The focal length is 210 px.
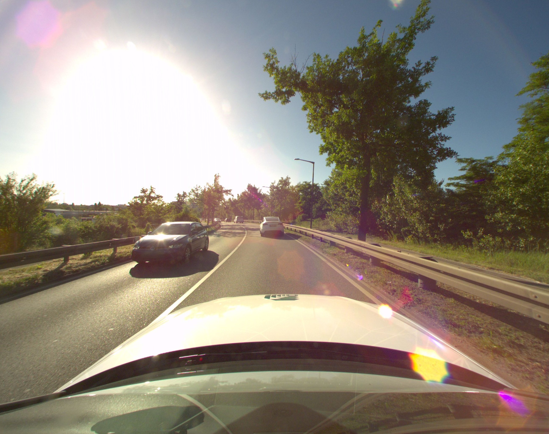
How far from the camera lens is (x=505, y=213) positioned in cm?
929

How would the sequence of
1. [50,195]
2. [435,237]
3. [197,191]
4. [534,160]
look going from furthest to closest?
[197,191] → [435,237] → [50,195] → [534,160]

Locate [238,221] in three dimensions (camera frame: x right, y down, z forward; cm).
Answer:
(-942, 114, 5446)

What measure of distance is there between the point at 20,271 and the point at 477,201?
21.8 m

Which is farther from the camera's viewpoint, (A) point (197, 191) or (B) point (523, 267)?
(A) point (197, 191)

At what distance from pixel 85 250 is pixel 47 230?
5.05 m

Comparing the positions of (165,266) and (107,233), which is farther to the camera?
(107,233)

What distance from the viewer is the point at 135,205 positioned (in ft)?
84.2

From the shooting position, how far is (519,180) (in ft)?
29.3

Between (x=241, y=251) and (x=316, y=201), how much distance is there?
157 ft

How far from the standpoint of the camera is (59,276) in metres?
5.44

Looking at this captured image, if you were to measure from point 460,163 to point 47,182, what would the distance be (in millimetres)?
24136

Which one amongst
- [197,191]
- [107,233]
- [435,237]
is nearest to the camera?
[435,237]

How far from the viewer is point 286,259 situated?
733 centimetres

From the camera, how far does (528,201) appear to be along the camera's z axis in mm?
8372

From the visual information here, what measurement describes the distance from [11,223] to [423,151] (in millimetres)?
15123

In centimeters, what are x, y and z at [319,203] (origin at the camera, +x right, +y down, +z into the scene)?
(1206, -352, 5477)

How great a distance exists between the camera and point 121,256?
7.94 m

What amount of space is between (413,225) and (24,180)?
65.5 ft

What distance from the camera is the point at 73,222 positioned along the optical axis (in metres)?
11.5

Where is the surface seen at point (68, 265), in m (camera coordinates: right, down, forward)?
(-5.99, 1.39, 6.13)

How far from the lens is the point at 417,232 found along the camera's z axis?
12367mm

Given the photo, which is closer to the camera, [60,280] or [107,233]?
[60,280]
